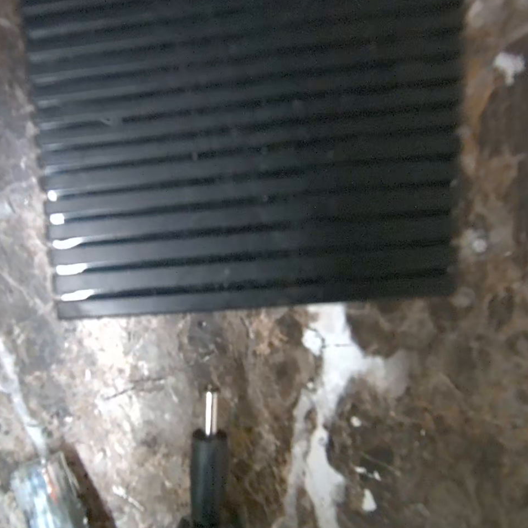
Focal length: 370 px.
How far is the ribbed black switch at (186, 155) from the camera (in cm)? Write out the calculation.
True span: about 9.2 cm
Edges: (39, 155), (456, 155)
Apparent span = 456 - 39 = 417 px
Distance from the camera = focal length * true span / apparent span = 370 * 9.2 / 417 = 8.2 cm
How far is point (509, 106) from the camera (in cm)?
7.7
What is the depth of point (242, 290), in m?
0.09
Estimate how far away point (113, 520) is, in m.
0.10
